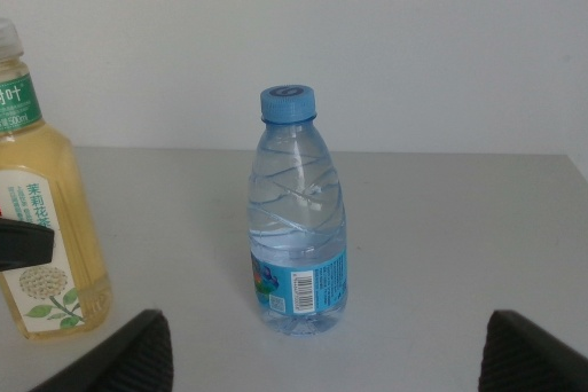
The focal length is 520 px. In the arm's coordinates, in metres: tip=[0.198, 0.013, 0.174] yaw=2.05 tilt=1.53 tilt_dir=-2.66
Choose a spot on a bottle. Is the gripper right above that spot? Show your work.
Bottle: at (17, 172)
Spot straight below the gripper: below the picture
Offset right in the picture ≈ -0.167 m
Offset up in the picture ≈ 0.179 m
Picture right, in the arm's axes = (cos(yaw), sin(yaw)) = (cos(2.05), sin(2.05)) = (-0.461, 0.887)
Picture up, in the arm's axes = (-sin(yaw), cos(yaw)) = (-0.887, -0.461)
Move = offset right × picture right + offset up × picture up = -0.167 × (-0.461, 0.887) + 0.179 × (-0.887, -0.461) = (-0.082, -0.231) m
New position = tip + move = (0.198, 0.013) + (-0.082, -0.231) = (0.116, -0.218) m
Length of the move = √((-0.082)² + (-0.231)²) = 0.245 m
Lined up (within 0.02 m)? 0.245 ≥ 0.02, so no
